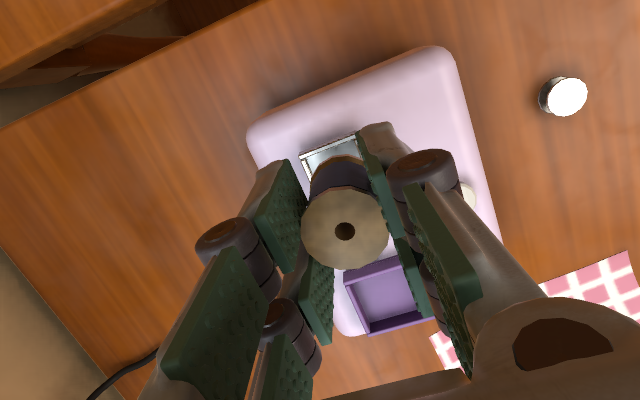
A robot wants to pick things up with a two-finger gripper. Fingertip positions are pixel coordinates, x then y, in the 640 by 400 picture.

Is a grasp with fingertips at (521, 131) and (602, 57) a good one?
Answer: Yes

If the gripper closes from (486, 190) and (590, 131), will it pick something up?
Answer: No

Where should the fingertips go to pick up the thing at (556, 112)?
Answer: [[544, 130], [575, 57]]

